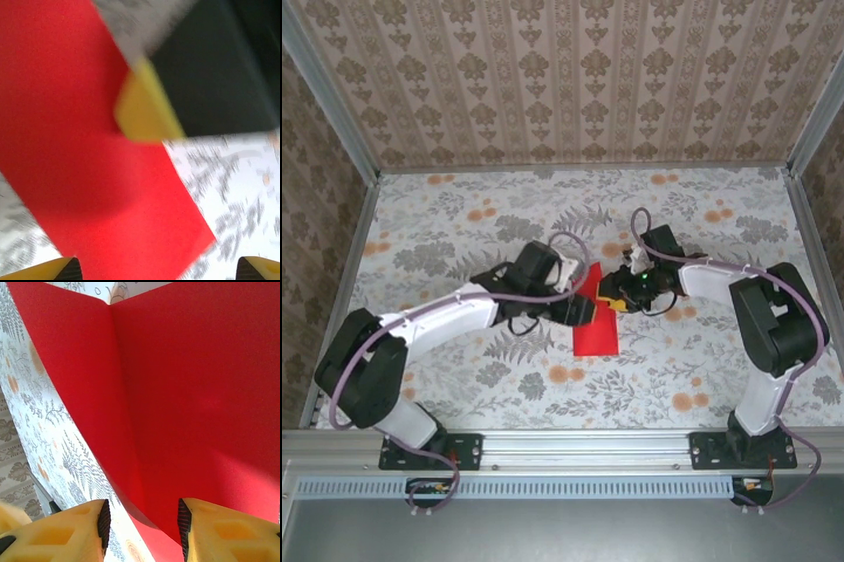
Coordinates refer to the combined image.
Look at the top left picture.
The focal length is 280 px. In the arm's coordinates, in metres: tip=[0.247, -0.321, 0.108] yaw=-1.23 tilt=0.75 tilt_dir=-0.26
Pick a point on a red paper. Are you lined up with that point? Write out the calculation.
Red paper: pixel (67, 140)
Where the gripper would land if lowered vertically: (90, 242)
Offset right in the picture ≈ -0.018 m
Offset up in the picture ≈ 0.064 m
Picture right, in the arm's axes = (cos(yaw), sin(yaw)) = (cos(-1.23), sin(-1.23)) = (0.334, -0.942)
Picture up, in the arm's axes = (-sin(yaw), cos(yaw)) = (0.942, 0.334)
Move = offset right × picture right + offset up × picture up = -0.018 × (0.334, -0.942) + 0.064 × (0.942, 0.334) = (0.054, 0.038) m
Goal = tip + move = (0.247, -0.321) + (0.054, 0.038) = (0.301, -0.283) m
Distance to move = √(0.054² + 0.038²) = 0.066 m
Lined up (within 0.02 m)? 0.066 ≥ 0.02, so no
